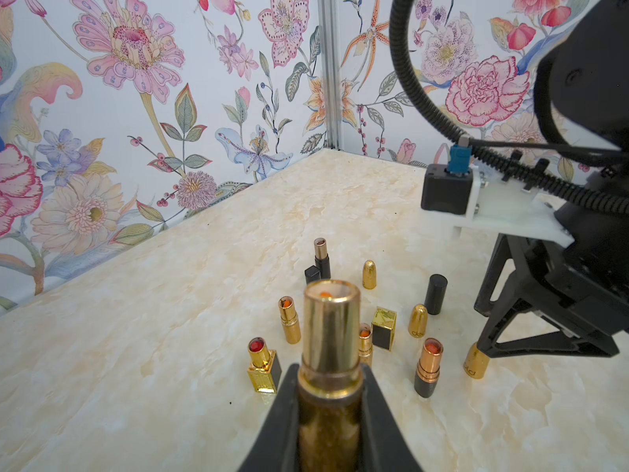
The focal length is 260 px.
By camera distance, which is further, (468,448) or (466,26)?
(466,26)

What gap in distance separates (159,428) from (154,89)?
0.50 metres

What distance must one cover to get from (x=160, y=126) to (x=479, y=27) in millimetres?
663

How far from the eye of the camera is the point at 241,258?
0.46 metres

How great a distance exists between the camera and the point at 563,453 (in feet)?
0.70

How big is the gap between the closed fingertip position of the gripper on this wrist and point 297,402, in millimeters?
21

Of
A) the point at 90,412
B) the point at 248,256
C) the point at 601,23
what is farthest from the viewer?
the point at 248,256

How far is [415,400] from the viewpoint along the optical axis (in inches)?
10.15

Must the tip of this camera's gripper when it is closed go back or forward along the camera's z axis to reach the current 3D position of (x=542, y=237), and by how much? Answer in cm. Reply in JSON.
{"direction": "forward", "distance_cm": 6.0}

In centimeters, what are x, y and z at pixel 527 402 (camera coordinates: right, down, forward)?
(20.3, 14.9, 24.3)

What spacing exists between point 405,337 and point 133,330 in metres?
0.35

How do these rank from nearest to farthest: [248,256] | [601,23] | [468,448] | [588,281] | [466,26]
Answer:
[601,23] < [588,281] < [468,448] < [248,256] < [466,26]

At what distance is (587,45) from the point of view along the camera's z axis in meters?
0.10

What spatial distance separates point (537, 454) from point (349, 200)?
0.45 meters

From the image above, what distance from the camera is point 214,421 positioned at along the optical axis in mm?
267

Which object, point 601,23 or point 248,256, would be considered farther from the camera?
point 248,256

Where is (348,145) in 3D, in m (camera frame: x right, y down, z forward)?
(0.114, -0.285, 0.877)

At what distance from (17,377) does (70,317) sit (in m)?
0.08

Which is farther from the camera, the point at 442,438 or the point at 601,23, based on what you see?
the point at 442,438

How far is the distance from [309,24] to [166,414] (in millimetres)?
820

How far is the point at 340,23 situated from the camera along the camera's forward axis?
0.70 meters

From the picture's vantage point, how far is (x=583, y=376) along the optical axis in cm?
25.4

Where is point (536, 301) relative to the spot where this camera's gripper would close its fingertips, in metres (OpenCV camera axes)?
(0.130, -0.011, 0.059)

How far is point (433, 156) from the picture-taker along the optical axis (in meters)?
0.70

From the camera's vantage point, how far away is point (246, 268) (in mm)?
436

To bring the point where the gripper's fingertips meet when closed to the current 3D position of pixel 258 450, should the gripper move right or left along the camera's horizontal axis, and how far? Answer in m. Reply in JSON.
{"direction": "left", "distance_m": 0.019}

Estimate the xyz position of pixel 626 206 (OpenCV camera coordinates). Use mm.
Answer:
(157, -14, 123)
